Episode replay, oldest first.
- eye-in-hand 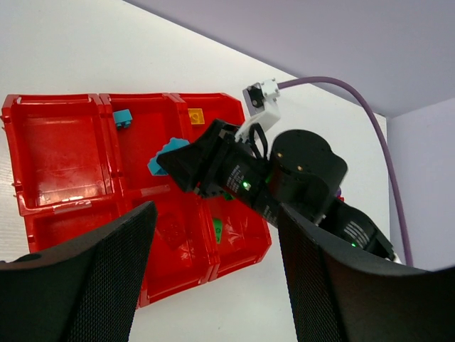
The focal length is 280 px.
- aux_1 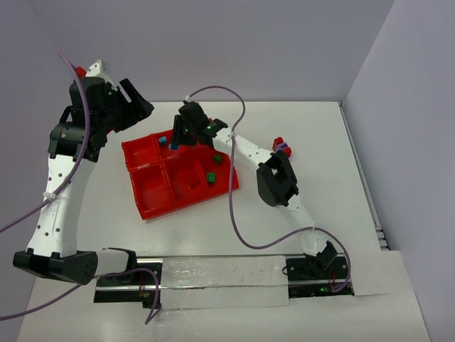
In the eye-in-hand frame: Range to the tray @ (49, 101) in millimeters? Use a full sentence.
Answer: Seen from the camera, the tray @ (49, 101) lies at a depth of 405 millimeters.
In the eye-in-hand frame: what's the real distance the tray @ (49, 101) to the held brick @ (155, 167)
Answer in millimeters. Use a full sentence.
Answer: Between the tray @ (49, 101) and the held brick @ (155, 167), the distance is 186 millimeters.
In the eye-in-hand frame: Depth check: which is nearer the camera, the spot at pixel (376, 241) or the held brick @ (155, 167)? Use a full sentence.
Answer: Looking at the spot at pixel (376, 241) and the held brick @ (155, 167), the camera sits closer to the spot at pixel (376, 241).
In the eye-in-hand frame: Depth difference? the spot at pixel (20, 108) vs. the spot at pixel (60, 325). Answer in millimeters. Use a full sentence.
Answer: The spot at pixel (20, 108) sits deeper in the scene than the spot at pixel (60, 325), by 324 millimeters.
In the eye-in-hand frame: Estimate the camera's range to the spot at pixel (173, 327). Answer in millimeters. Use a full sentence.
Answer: Measured from the camera, the spot at pixel (173, 327) is 483 millimeters away.
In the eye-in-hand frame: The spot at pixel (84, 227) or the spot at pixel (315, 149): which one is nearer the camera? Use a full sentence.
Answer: Measured from the camera, the closer of the spot at pixel (84, 227) and the spot at pixel (315, 149) is the spot at pixel (315, 149).
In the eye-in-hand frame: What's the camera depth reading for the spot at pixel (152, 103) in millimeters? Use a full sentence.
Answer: The image puts the spot at pixel (152, 103) at a depth of 487 millimeters.
